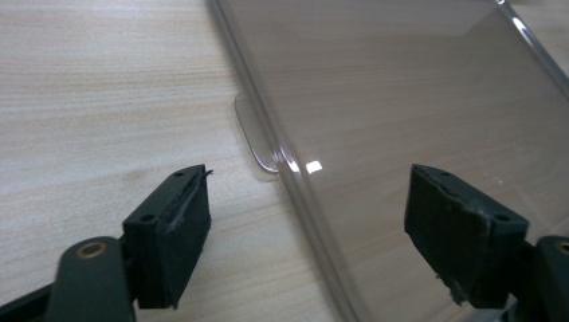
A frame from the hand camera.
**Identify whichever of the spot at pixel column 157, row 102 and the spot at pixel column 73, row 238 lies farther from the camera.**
The spot at pixel column 157, row 102

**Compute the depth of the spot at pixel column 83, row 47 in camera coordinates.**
14 centimetres

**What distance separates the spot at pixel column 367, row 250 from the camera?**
15 centimetres

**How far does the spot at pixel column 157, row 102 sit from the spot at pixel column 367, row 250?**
13 centimetres

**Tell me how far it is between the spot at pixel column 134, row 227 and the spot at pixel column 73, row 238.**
7 centimetres

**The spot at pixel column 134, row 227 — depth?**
6 centimetres

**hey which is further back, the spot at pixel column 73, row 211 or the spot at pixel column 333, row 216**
The spot at pixel column 333, row 216

